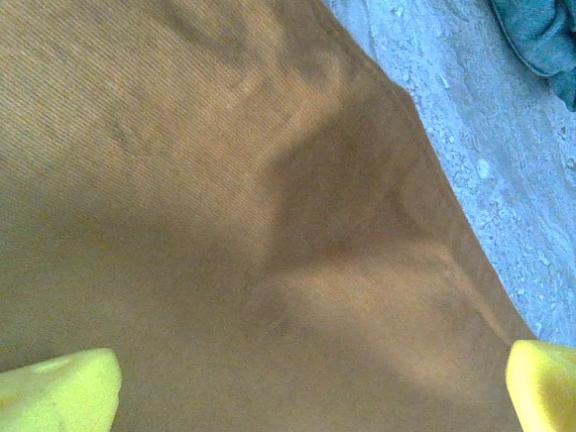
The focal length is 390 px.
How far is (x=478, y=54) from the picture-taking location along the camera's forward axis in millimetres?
206

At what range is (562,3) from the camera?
0.190 meters

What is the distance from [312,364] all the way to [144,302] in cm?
7.5

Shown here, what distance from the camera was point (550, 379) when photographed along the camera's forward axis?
75 millimetres

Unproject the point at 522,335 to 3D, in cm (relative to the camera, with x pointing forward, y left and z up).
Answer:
(21.9, -13.7, -7.0)

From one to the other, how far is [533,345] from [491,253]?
0.486 feet

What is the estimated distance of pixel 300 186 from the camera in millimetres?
154

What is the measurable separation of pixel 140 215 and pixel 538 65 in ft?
0.724

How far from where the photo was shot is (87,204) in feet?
0.407

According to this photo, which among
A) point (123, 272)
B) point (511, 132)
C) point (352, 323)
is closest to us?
point (123, 272)

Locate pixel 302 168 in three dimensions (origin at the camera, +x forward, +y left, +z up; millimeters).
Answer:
(153, -6, 18)

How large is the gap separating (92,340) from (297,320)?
0.247ft

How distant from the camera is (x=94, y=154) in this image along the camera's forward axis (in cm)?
12.3

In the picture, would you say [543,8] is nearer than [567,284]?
Yes

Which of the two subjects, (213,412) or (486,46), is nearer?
(213,412)

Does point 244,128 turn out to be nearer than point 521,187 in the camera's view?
Yes

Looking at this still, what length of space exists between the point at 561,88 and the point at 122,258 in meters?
0.244

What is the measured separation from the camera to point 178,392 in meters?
0.140

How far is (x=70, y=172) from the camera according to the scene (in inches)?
4.74

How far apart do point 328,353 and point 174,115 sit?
11.5cm

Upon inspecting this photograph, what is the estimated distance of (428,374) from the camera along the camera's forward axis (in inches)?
7.56

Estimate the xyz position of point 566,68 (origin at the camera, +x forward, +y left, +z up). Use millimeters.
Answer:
(202, -150, 80)

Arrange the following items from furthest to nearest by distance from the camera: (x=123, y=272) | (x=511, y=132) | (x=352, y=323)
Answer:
(x=511, y=132)
(x=352, y=323)
(x=123, y=272)
